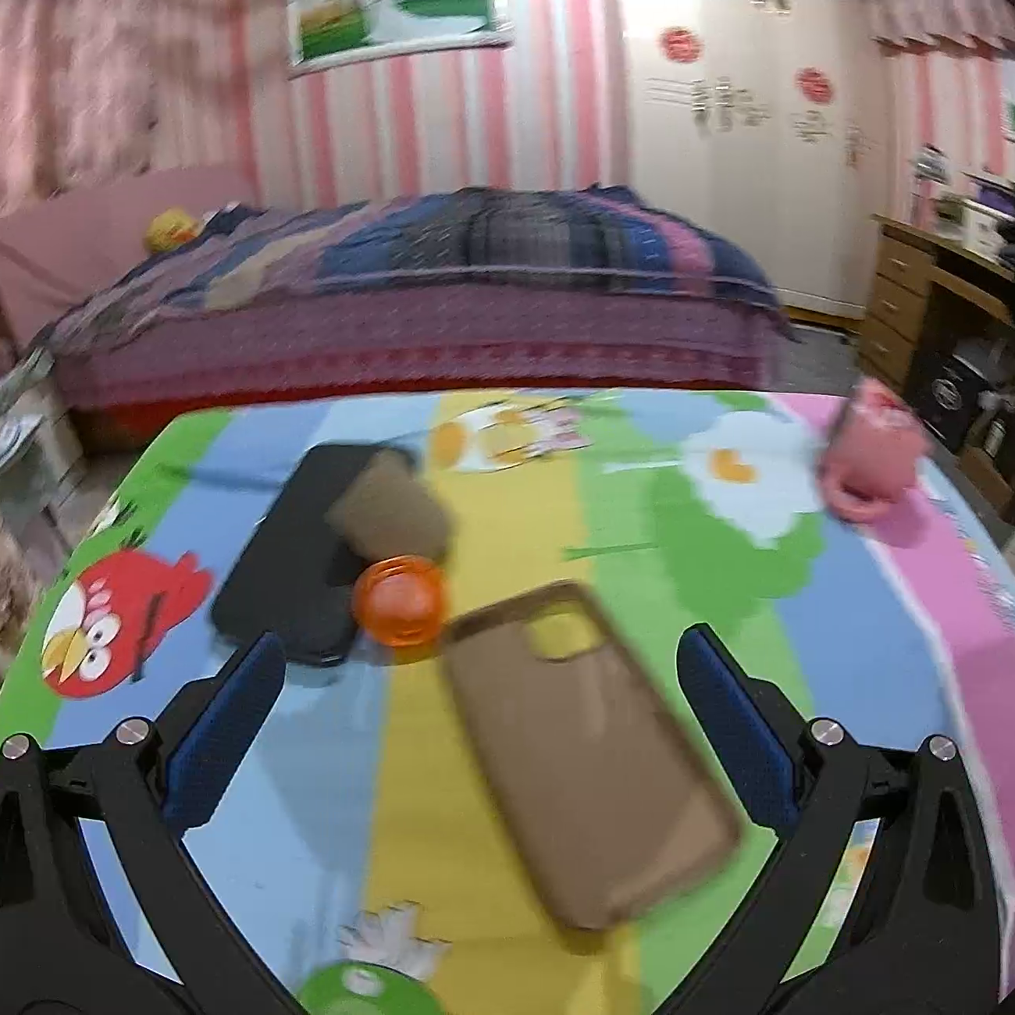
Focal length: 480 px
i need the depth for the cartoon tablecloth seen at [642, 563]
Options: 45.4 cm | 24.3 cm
24.3 cm
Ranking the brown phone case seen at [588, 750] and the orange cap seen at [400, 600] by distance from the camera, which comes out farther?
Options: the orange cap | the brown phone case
the orange cap
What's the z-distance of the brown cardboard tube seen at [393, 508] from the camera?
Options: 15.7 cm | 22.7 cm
22.7 cm
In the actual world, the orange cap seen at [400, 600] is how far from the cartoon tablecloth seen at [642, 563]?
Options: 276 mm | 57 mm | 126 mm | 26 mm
126 mm
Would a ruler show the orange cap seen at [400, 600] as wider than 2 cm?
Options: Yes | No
Yes
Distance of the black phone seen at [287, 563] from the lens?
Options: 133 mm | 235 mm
235 mm
